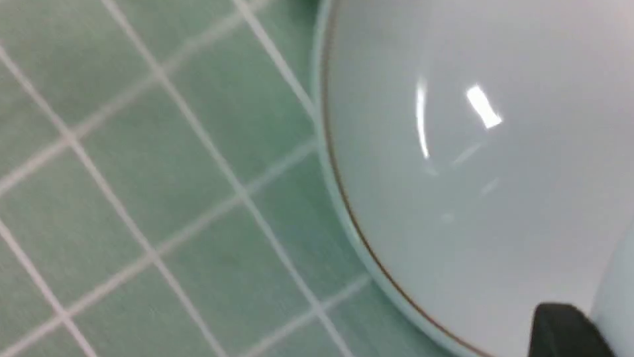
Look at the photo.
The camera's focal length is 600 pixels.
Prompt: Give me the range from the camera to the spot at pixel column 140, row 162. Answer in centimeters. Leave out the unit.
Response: 22.0

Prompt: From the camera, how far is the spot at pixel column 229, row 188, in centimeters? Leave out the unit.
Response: 21.9

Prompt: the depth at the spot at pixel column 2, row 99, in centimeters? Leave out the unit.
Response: 22.1

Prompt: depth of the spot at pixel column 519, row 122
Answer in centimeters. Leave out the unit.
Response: 20.6

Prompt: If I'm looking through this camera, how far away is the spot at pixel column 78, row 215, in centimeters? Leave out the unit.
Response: 22.3

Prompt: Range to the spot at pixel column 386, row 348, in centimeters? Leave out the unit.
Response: 21.9

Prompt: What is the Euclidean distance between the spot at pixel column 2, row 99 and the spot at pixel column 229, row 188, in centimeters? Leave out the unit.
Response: 8.3

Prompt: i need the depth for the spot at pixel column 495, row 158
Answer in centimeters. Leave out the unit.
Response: 20.7

